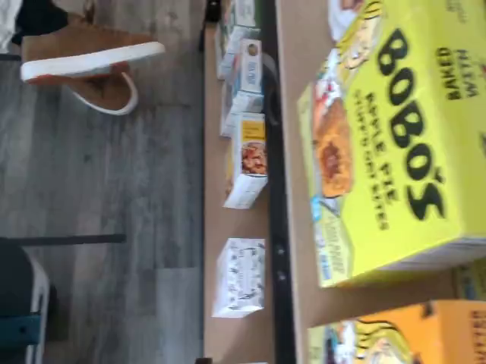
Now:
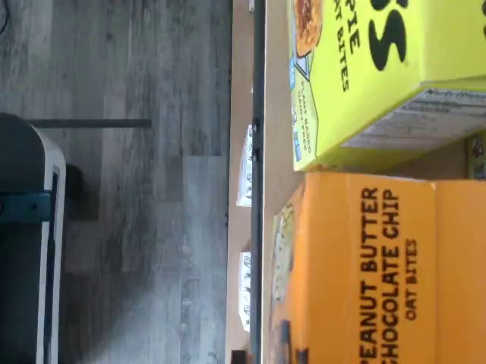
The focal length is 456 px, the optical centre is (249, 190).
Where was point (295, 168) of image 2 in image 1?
[323, 285]
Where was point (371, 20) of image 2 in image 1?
[409, 185]
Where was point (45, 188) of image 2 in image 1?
[32, 310]
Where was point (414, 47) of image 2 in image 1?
[453, 210]
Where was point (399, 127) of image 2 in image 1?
[430, 258]
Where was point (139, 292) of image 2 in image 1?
out of view
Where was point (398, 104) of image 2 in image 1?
[440, 245]
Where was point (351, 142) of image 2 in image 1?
[386, 267]
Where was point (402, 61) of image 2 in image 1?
[441, 217]
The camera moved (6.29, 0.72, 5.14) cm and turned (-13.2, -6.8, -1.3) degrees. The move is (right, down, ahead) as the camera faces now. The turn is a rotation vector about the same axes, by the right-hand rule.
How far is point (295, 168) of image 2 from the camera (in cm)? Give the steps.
Match in image 1: (323, 285)
Lens distortion: small
Corrected for the turn = (323, 285) rotated by (13.2, 6.8, 1.3) degrees = (377, 182)
Disparity in x = 377 - 295 = 82 px
Pixels from centre = 377 - 249 = 128 px
Depth = (focal length * move right - pixels from centre * move ahead) / disparity = (456 * 6.29 - 128 * 5.14) / 82 = (2868.24 - 657.92) / 82 = 2210.32 / 82 = 27.0 cm
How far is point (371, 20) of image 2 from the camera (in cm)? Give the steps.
Match in image 1: (409, 185)
Lens distortion: small
Corrected for the turn = (409, 185) rotated by (13.2, 6.8, 1.3) degrees = (480, 79)
Disparity in x = 480 - 371 = 109 px
Pixels from centre = 480 - 249 = 231 px
Depth = (focal length * move right - pixels from centre * move ahead) / disparity = (456 * 6.29 - 231 * 5.14) / 109 = (2868.24 - 1187.34) / 109 = 1680.9 / 109 = 15.4 cm
